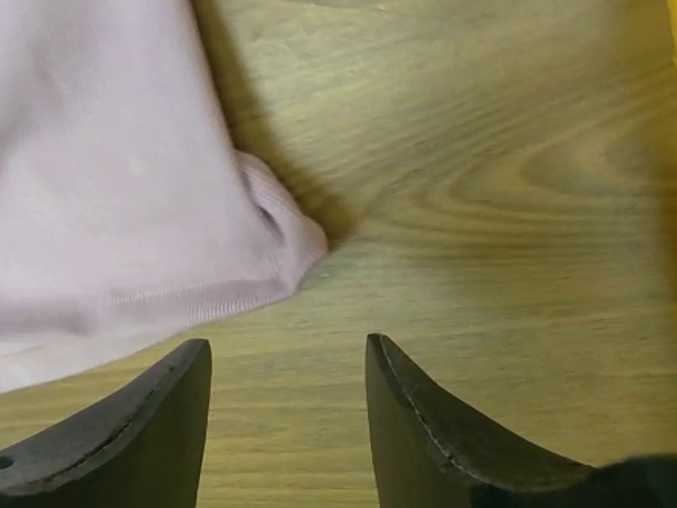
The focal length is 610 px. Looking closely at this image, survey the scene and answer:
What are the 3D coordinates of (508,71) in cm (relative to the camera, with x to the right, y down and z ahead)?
(4.5, -4.8, 16.5)

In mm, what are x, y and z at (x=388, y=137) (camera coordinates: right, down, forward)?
(14, -34, 181)

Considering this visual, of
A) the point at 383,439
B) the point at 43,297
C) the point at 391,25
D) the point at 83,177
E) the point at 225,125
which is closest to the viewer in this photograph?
the point at 383,439

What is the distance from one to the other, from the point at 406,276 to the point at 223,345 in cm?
7.7

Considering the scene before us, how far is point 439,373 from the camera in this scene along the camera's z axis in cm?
19.8

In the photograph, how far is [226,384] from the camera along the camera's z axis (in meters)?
0.230

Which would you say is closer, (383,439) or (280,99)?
(383,439)

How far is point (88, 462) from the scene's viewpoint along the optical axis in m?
0.073

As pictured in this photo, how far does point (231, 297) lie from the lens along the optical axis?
0.712ft

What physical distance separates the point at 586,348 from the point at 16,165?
8.48 inches

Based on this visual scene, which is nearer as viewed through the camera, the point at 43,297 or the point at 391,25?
the point at 391,25

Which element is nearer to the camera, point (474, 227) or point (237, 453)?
point (474, 227)

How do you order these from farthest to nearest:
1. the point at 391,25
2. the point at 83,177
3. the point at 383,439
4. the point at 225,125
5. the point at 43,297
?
the point at 43,297, the point at 83,177, the point at 225,125, the point at 391,25, the point at 383,439

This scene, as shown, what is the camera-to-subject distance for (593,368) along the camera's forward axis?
181mm

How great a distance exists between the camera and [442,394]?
0.339 ft

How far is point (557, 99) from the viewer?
163mm

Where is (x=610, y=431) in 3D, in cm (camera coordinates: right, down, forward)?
(8.2, 5.4, 18.5)

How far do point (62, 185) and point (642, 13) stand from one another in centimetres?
19.7

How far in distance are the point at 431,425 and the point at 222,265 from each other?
0.453ft

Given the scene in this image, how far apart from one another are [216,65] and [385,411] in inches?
5.03

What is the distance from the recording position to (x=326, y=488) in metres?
0.229

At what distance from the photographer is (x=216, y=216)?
0.685 feet

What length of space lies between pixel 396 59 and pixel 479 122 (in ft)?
0.096
